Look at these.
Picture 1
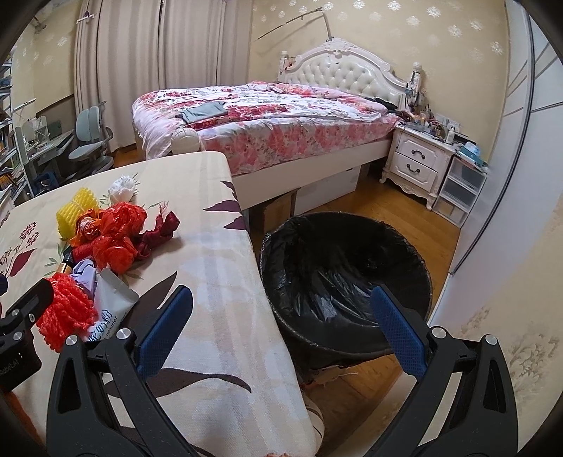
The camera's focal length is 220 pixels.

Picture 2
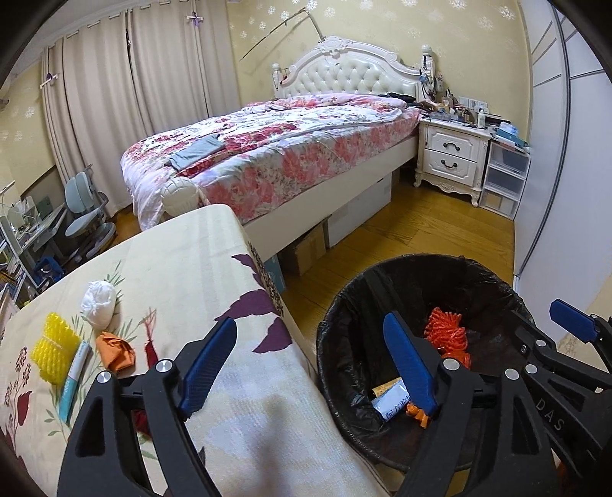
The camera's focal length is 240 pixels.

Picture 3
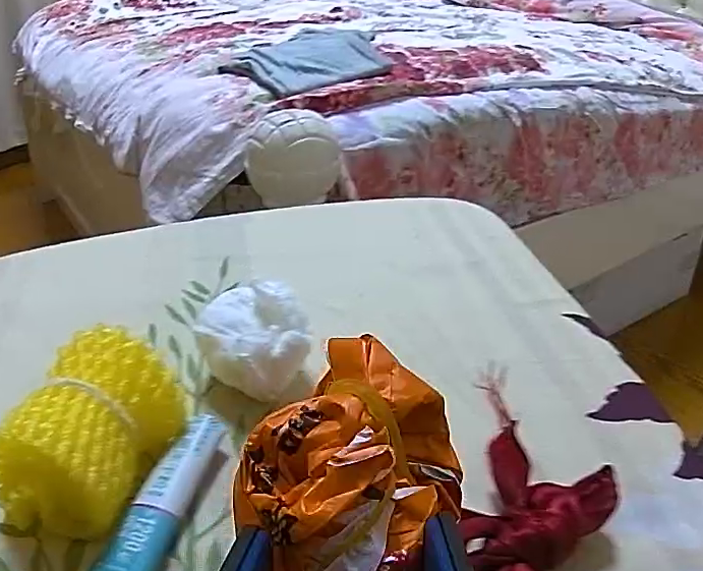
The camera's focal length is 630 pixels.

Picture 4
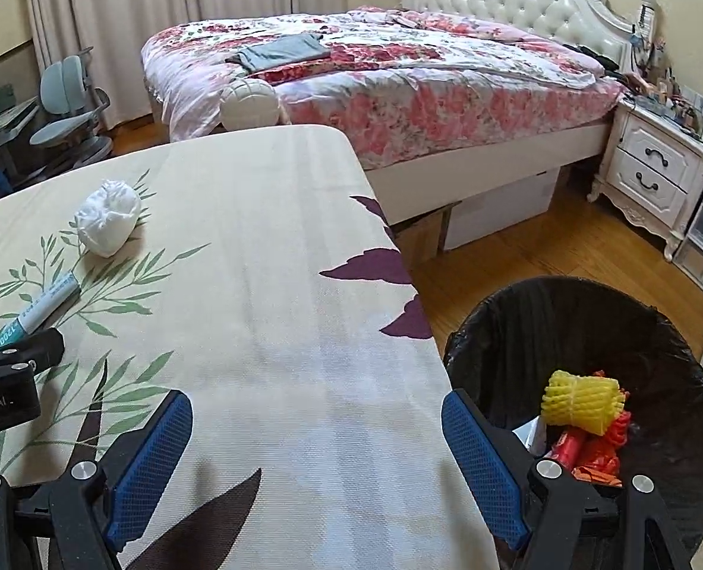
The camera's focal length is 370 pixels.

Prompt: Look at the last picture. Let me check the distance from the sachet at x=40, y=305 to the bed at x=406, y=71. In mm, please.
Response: 743 mm

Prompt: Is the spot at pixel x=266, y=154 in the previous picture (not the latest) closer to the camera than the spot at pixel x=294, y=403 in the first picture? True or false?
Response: false

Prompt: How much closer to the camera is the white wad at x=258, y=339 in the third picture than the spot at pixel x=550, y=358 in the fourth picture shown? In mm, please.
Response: 60 mm

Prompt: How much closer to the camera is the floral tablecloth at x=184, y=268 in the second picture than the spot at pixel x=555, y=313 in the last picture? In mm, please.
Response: 62 mm

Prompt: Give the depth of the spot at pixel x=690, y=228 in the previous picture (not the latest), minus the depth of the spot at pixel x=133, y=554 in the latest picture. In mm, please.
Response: 1239 mm

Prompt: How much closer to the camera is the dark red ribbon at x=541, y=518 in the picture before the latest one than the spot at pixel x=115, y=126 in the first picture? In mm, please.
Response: 1732 mm

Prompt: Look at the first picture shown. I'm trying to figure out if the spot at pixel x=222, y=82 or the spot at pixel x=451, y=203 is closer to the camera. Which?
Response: the spot at pixel x=451, y=203

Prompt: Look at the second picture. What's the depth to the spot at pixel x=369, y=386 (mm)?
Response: 274 mm

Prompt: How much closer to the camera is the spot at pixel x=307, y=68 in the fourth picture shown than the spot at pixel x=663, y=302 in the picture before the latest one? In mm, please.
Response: 886 mm

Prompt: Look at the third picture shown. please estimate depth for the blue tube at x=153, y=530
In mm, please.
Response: 184 mm

